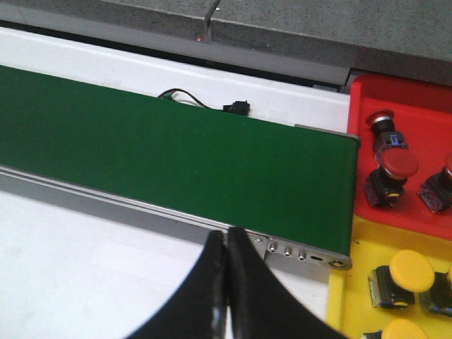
On which side of the yellow button located at (412, 271), right or left as the camera sees it, should a brace go so it doesn't tip when the gripper pushes it sideways?
(a) left (b) right
Answer:
b
If you stood in front of the camera facing into its lens, which hand would be on the side of the yellow button located at (412, 271): right or left?
(a) right (b) left
Answer:
b
If this photo were flipped horizontally, which side would the red-capped push button located at (400, 164) be on, left or right?
(a) left (b) right
Answer:
a
